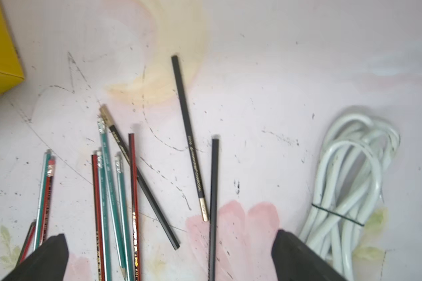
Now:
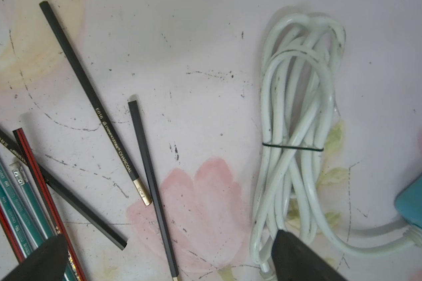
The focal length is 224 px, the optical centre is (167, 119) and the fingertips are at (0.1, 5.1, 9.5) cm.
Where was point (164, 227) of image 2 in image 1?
[213, 244]
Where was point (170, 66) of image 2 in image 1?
[250, 122]
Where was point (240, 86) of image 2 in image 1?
[302, 154]
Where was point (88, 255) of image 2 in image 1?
[146, 244]
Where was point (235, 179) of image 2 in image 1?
[281, 226]
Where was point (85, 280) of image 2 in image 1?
[139, 263]
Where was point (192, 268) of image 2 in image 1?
out of view
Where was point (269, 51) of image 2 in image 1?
[332, 134]
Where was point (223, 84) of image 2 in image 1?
[288, 148]
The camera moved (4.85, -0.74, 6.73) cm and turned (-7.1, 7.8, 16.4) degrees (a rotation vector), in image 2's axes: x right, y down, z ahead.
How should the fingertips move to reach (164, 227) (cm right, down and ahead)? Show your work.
Same point in image 1: (213, 244)
Lens distortion: small
With the camera's turn undone = (213, 244) rotated by (7.1, -7.8, -16.4) degrees = (207, 195)
Disparity in x = 207 - 164 = 43 px
Pixels from centre = 207 - 167 = 40 px
Depth = (focal length · move right - pixels from centre · move ahead) / disparity = (224 · 4.85 - 40 · 6.73) / 43 = (1086.4 - 269.2) / 43 = 817.2 / 43 = 19.0 cm
Right of the camera ≈ -0.3 cm
Down from the camera ≈ 8.6 cm
From the fingertips = (right, down, depth) - fingertips = (-0.3, 8.6, 19.0) - (0.1, 5.1, 9.5) = (-0.4, 3.5, 9.5) cm
Between the fingers? no
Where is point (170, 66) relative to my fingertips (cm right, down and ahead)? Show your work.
Same point in image 1: (250, 122)
Lens distortion: small
With the camera's turn undone = (250, 122) rotated by (7.1, -7.8, -16.4) degrees = (212, 76)
Disparity in x = 212 - 170 = 42 px
Pixels from centre = 212 - 167 = 45 px
Depth = (focal length · move right - pixels from centre · move ahead) / disparity = (224 · 4.85 - 45 · 6.73) / 42 = (1086.4 - 302.85) / 42 = 783.55 / 42 = 18.7 cm
Right of the camera ≈ 0.2 cm
Down from the camera ≈ -4.1 cm
From the fingertips = (right, down, depth) - fingertips = (0.2, -4.1, 18.7) - (0.1, 5.1, 9.5) = (0.1, -9.2, 9.2) cm
Between the fingers? no
